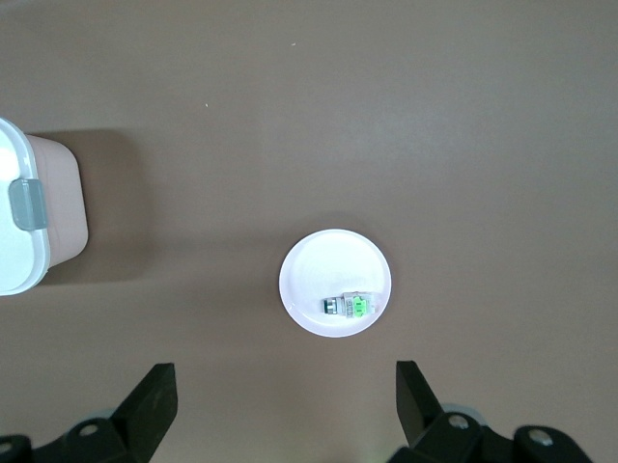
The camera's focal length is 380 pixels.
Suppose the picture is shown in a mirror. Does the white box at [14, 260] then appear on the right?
yes
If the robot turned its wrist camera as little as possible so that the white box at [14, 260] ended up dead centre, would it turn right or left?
left
